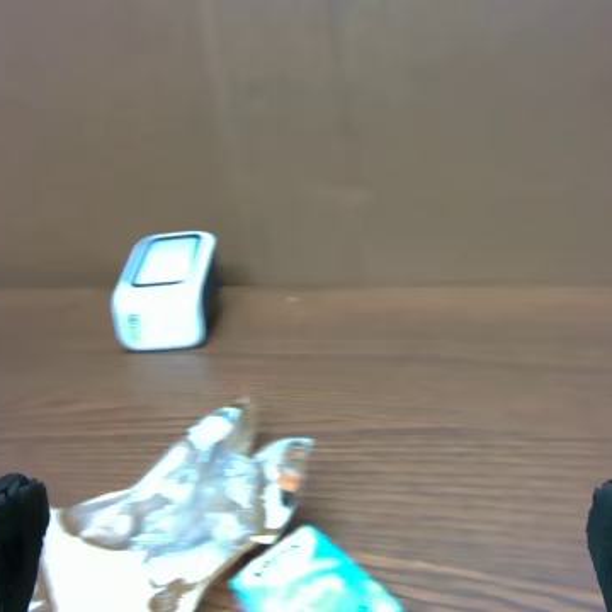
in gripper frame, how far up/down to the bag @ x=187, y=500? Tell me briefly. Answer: Move the gripper 0.170 metres down.
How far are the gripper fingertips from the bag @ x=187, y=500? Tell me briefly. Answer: The bag @ x=187, y=500 lies roughly 0.259 metres from the fingertips.
